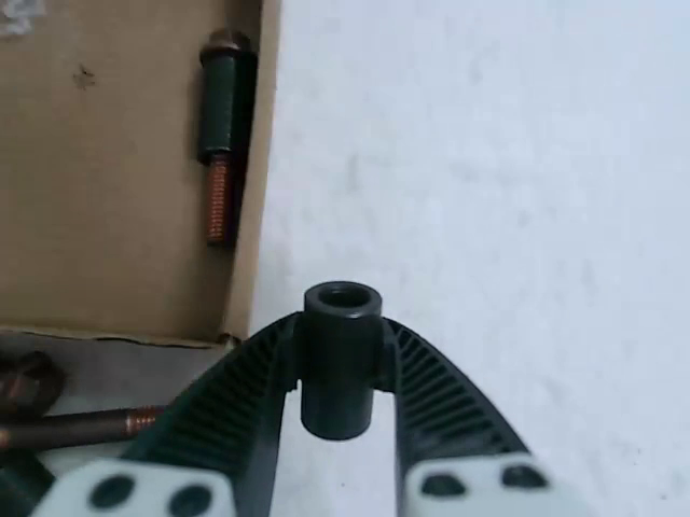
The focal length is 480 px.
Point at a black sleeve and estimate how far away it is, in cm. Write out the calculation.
Position in the image: (340, 361)
Endpoints: (346, 281), (346, 439)
Apparent size = 439 - 281 = 158 px
Physical size ≈ 4.2 cm
Depth = focal length · physical size / apparent size = 480 · 4.2 / 158 = 12.8 cm
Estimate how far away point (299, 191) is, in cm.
18.5
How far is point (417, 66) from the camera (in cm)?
20.6
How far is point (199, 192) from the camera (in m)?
0.180
